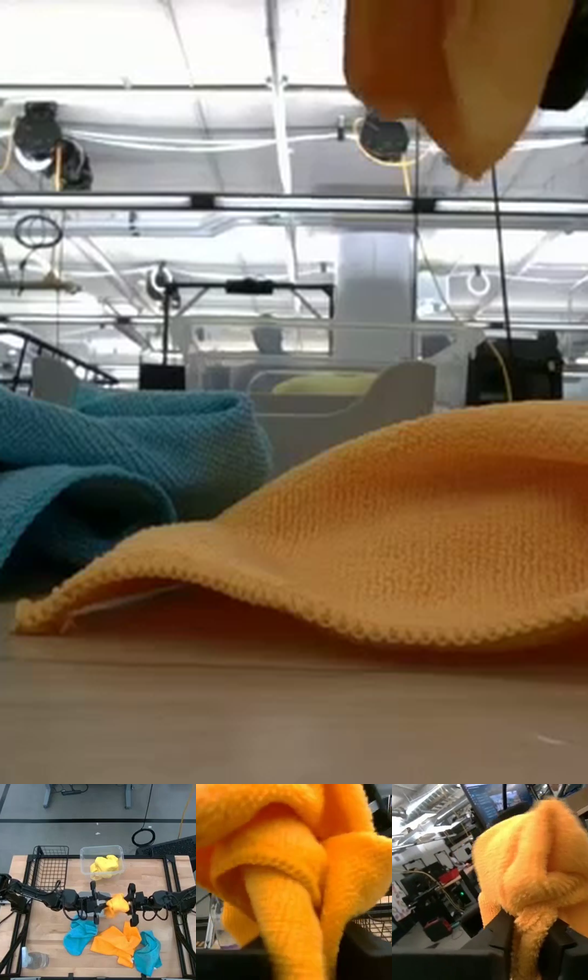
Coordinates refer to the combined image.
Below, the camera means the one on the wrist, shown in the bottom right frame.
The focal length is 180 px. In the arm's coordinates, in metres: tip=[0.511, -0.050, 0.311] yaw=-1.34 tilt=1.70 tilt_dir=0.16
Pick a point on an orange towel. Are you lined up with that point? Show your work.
Orange towel: at (531, 928)
Spot straight below the gripper: (524, 914)
Gap right in the picture ≈ 0.003 m
Gap up in the picture ≈ -0.030 m
Picture right, in the arm's axes = (cos(yaw), sin(yaw)) = (cos(-1.34), sin(-1.34)) = (0.229, -0.973)
Picture up, in the arm's axes = (-sin(yaw), cos(yaw)) = (0.973, 0.229)
Move = gap right · picture right + gap up · picture up = 0.003 · (0.229, -0.973) + (-0.030) · (0.973, 0.229) = (-0.029, -0.010) m
Goal = tip + move = (0.511, -0.050) + (-0.029, -0.010) = (0.482, -0.060) m
Distance to move = √((-0.029)² + (-0.010)²) = 0.031 m
Lined up (within 0.02 m)? 0.031 ≥ 0.02, so no
